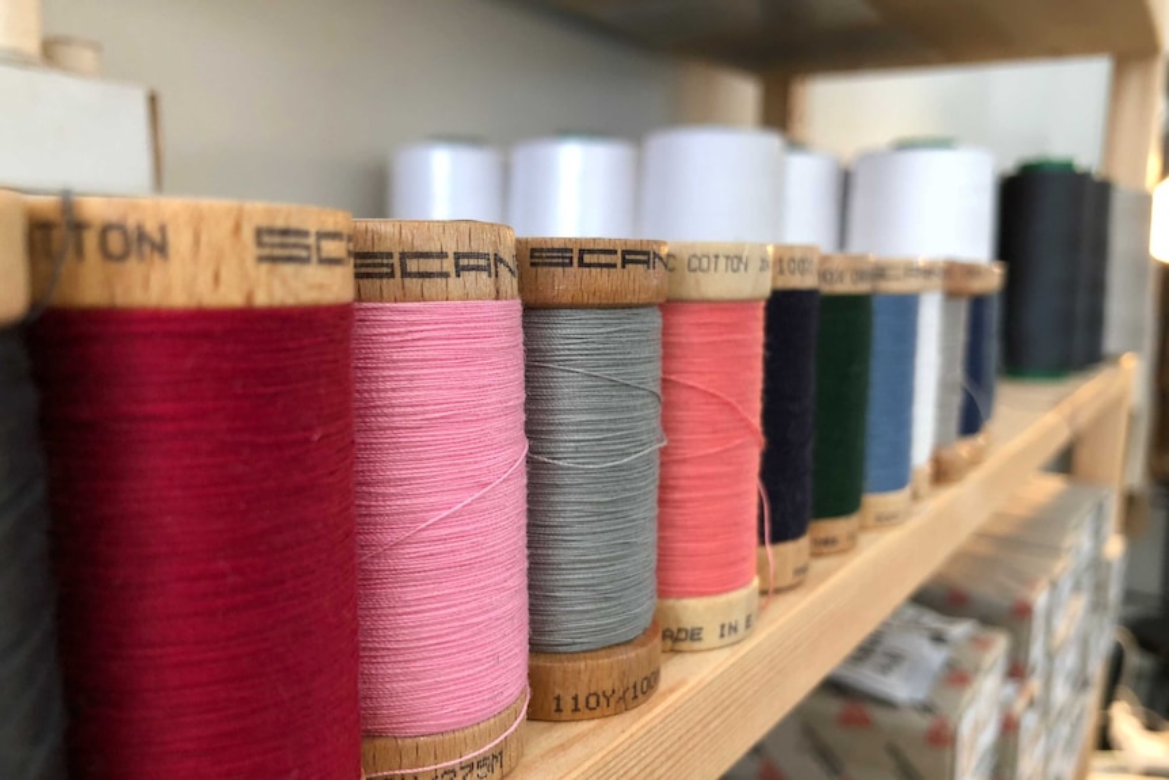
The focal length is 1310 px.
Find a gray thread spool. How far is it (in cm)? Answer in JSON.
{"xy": [591, 475], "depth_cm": 19.5}
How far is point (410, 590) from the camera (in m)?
0.17
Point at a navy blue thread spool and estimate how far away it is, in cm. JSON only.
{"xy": [789, 417], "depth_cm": 24.3}
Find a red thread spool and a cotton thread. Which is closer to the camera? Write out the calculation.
Red thread spool: pixel (711, 442), depth ≈ 22.0 cm
Cotton thread: pixel (440, 513), depth ≈ 17.3 cm
Compare the depths: 17.3 < 22.0
Closer to the camera: cotton thread
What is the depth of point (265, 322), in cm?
14.7
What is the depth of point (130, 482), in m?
0.14
